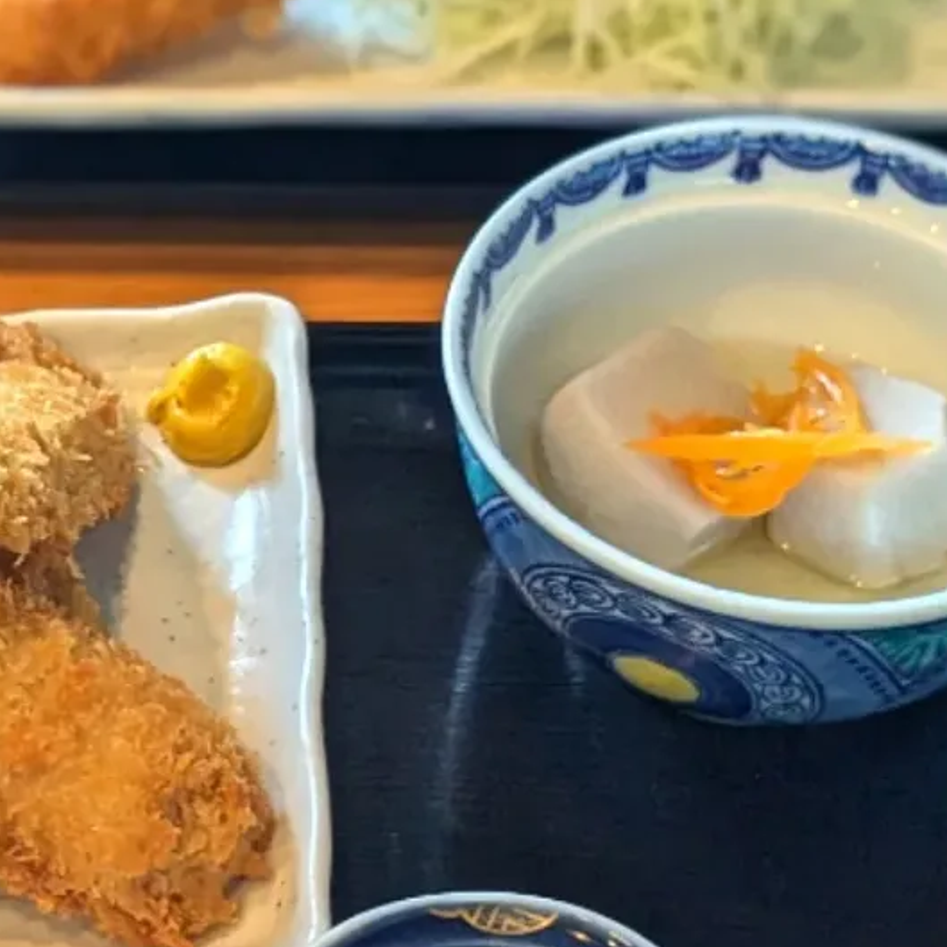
Prompt: Ignore everything else; how wide is the simmered daikon radish at (625, 471)? Roughly is fine.
Response: 42 mm

Prompt: Along the viewing direction, how far away is the simmered daikon radish at (625, 471)? Roughly is fine.
Response: 554 mm

